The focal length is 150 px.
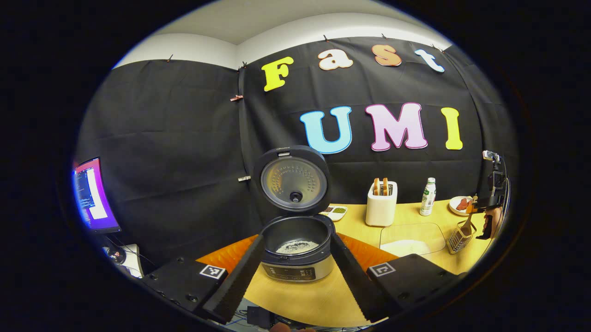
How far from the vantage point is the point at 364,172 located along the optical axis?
0.811 metres

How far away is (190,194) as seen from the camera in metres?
0.719

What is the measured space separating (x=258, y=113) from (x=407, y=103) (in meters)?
1.028

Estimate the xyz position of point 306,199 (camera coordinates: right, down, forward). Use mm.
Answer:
(38, 119, 478)

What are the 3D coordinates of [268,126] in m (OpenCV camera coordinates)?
(-0.190, -0.343, 1.015)

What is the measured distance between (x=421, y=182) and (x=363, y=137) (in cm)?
48.0

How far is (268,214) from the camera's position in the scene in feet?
3.742

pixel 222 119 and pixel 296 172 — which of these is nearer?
pixel 296 172

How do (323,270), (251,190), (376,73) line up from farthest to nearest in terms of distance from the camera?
(251,190), (376,73), (323,270)

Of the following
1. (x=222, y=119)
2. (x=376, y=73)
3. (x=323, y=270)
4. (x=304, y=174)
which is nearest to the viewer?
(x=323, y=270)

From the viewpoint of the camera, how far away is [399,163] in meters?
0.697

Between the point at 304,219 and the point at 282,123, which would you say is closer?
the point at 304,219

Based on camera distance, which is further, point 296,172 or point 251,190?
point 251,190

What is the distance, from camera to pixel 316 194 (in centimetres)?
45.9

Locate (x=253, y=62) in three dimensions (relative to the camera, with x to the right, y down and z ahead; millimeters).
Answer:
(-372, -1072, 941)

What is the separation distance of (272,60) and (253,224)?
1.550 m

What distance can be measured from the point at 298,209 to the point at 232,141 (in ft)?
2.683

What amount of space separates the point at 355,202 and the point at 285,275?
0.718 metres

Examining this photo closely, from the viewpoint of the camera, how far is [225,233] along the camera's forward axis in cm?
88.1

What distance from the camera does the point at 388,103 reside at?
64.9cm

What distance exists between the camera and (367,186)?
32.09 inches

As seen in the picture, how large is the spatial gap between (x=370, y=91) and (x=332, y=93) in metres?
0.242

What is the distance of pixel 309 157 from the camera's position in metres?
0.388
